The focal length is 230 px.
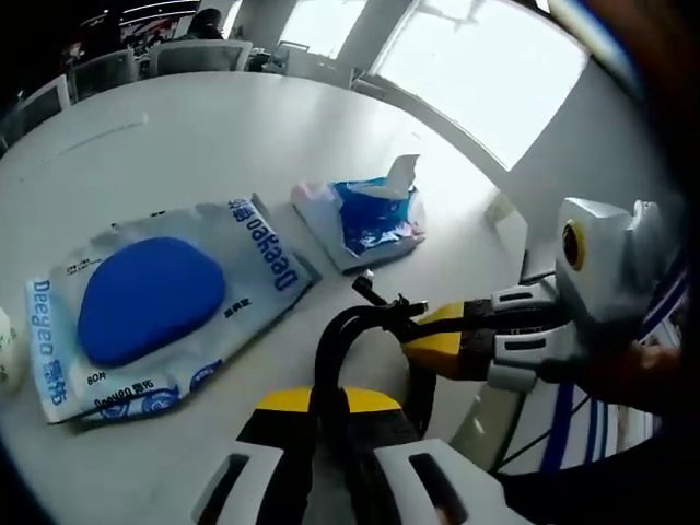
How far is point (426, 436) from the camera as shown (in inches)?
5.64

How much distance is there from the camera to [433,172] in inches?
16.91

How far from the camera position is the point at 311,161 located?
273mm

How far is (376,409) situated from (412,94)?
8.491 ft

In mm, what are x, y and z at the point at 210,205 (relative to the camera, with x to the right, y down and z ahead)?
(-107, -61, 163)

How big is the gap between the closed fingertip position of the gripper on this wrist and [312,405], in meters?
0.04

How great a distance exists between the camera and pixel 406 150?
1.444ft

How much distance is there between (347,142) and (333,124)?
0.09 meters

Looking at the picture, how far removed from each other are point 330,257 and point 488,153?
204.8 cm

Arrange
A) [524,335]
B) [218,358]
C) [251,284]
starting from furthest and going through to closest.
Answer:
1. [251,284]
2. [218,358]
3. [524,335]

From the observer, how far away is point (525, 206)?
1.35 m

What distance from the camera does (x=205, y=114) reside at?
0.28 meters

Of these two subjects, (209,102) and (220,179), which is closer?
(220,179)

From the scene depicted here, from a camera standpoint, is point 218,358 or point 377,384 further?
point 377,384

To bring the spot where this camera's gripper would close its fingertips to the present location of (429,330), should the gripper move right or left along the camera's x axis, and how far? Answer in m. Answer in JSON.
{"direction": "right", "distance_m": 0.062}

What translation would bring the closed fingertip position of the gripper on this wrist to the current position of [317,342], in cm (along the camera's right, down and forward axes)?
(-1.3, -0.6, 3.2)

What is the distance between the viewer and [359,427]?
0.07 meters

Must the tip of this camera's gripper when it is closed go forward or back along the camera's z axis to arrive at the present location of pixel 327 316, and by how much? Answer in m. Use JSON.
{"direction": "forward", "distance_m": 0.045}

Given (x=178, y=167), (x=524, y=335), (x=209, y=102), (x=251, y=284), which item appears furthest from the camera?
(x=209, y=102)

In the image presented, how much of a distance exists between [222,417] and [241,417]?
0.039ft

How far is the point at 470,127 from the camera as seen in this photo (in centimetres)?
150.3

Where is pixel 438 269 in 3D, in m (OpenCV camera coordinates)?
(0.111, -0.011, 0.249)

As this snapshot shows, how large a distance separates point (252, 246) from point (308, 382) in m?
0.10

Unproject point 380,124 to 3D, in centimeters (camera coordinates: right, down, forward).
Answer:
(10.3, -40.3, 50.2)

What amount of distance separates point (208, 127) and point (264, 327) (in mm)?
319

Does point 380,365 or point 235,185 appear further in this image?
point 235,185

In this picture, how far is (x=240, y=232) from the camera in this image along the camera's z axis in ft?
0.53
